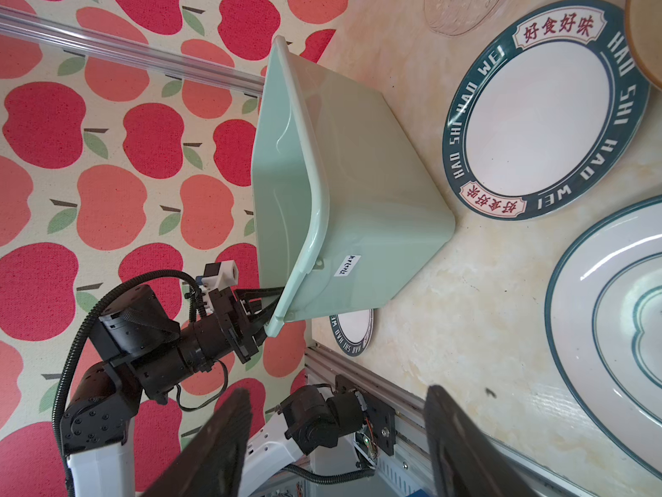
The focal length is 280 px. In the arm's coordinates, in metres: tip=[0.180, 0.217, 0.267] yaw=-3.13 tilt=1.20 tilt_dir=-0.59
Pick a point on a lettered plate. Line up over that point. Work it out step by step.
Lettered plate: at (641, 289)
Where the gripper would land: (646, 328)
Offset right in the picture ≈ -0.001 m
Offset up in the picture ≈ 0.025 m
Picture right, in the arm's axes = (cos(yaw), sin(yaw)) = (cos(-3.13), sin(-3.13)) = (-1.000, -0.012)
Picture up, in the arm's axes = (-sin(yaw), cos(yaw)) = (0.012, -1.000)
Move = offset right × picture right + offset up × picture up = -0.001 × (-1.000, -0.012) + 0.025 × (0.012, -1.000) = (0.001, -0.025) m
Target = tip + move = (0.180, 0.217) + (0.001, -0.025) = (0.181, 0.192) m
Length of the move = √(0.001² + (-0.025)²) = 0.025 m
Lined up already (within 0.02 m)? 0.025 ≥ 0.02, so no
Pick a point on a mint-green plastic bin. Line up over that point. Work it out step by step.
Mint-green plastic bin: at (347, 196)
Where the gripper would land: (646, 328)
Offset right in the picture ≈ -0.148 m
Offset up in the picture ≈ 0.106 m
Picture right, in the arm's axes = (cos(yaw), sin(yaw)) = (cos(-3.13), sin(-3.13)) = (-1.000, -0.012)
Picture up, in the arm's axes = (-sin(yaw), cos(yaw)) = (0.012, -1.000)
Move = offset right × picture right + offset up × picture up = -0.148 × (-1.000, -0.012) + 0.106 × (0.012, -1.000) = (0.149, -0.104) m
Target = tip + move = (0.180, 0.217) + (0.149, -0.104) = (0.329, 0.113) m
Length of the move = √(0.149² + (-0.104)²) = 0.182 m
Lined up already (within 0.02 m)? 0.182 ≥ 0.02, so no
